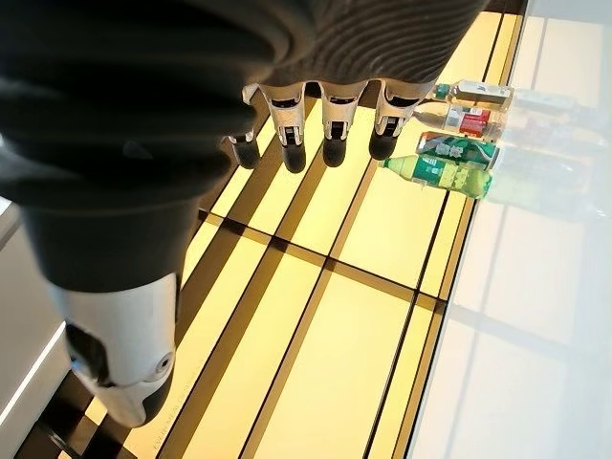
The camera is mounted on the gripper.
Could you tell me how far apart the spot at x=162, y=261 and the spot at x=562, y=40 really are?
102.0 cm.
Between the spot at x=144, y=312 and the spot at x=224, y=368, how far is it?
74.8 cm.
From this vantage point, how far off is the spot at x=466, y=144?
59.3 cm.
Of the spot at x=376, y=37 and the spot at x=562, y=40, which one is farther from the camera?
The spot at x=562, y=40.
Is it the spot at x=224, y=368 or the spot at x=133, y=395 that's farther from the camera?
The spot at x=224, y=368.
